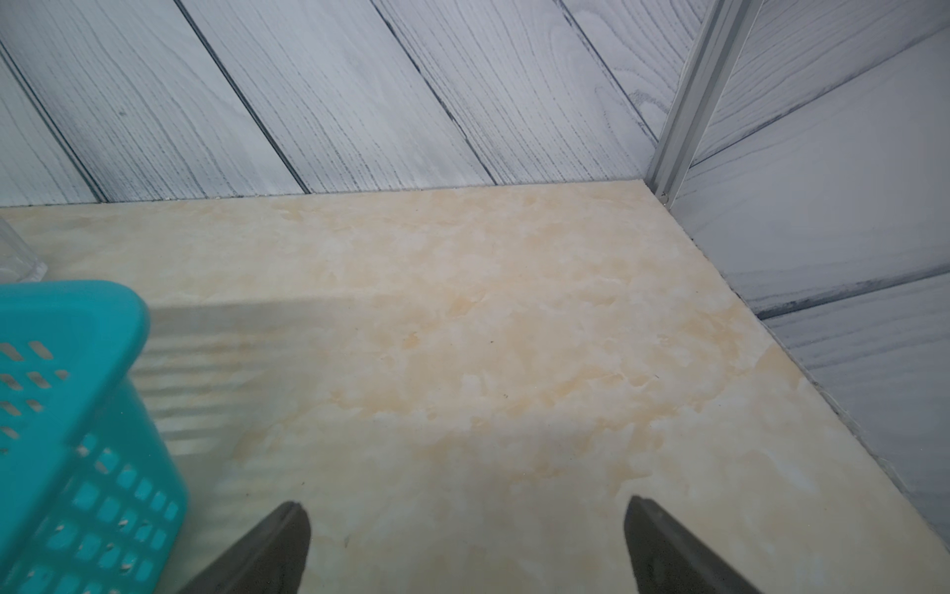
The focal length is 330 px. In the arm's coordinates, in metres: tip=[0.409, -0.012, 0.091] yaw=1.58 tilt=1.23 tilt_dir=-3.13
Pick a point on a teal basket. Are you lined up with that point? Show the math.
Teal basket: pixel (77, 318)
Going straight down, the gripper lands at: (471, 561)
Gap right in the image ≈ -0.138 m
Gap up in the image ≈ 0.049 m
Image right, in the arm's axes = (cos(yaw), sin(yaw)) = (cos(1.58), sin(1.58)) = (-0.009, 1.000)
Image up, in the arm's axes = (-sin(yaw), cos(yaw)) = (-1.000, -0.009)
Move = gap right * image right + gap up * image up = -0.138 * (-0.009, 1.000) + 0.049 * (-1.000, -0.009) = (-0.048, -0.138) m
New position = tip + move = (0.409, -0.012) + (-0.048, -0.138) = (0.361, -0.150) m
Distance to move = sqrt((-0.048)^2 + (-0.138)^2) = 0.146 m
Lined up (within 0.02 m)? 0.146 >= 0.02, so no
